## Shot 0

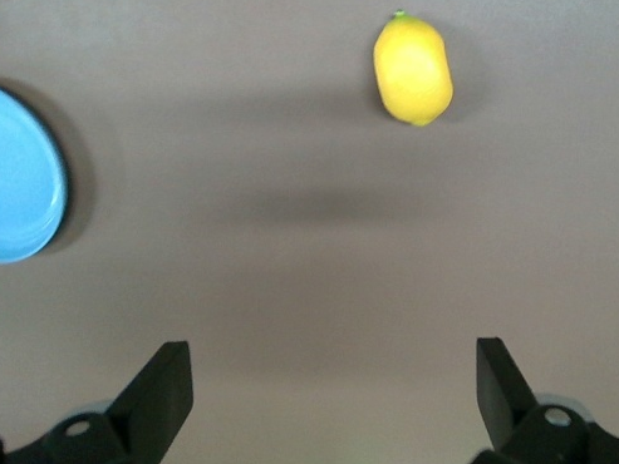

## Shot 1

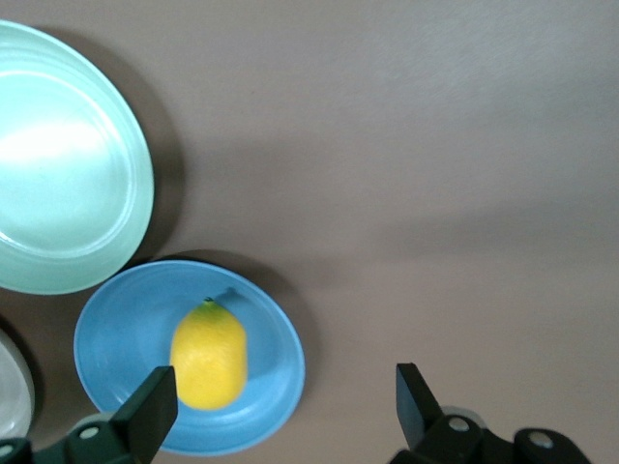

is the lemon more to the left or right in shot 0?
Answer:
Right
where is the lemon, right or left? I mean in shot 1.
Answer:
Left
